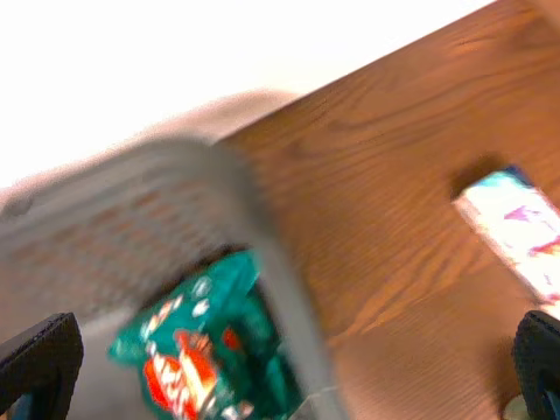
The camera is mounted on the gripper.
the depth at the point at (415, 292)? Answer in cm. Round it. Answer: 48 centimeters.
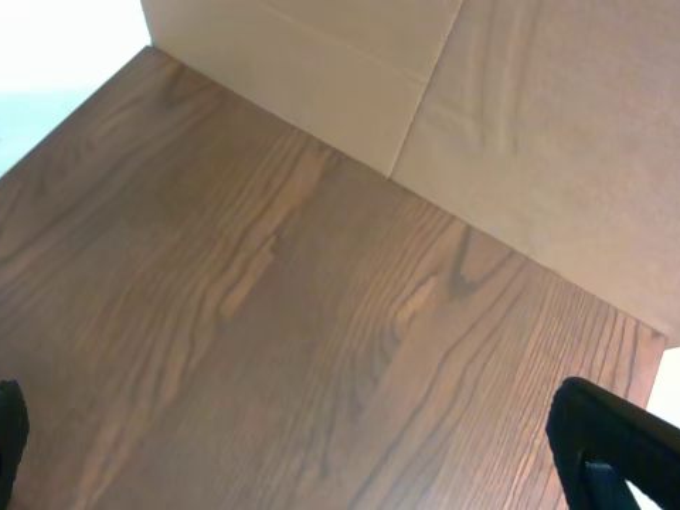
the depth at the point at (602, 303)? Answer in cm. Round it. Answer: 59 centimeters.
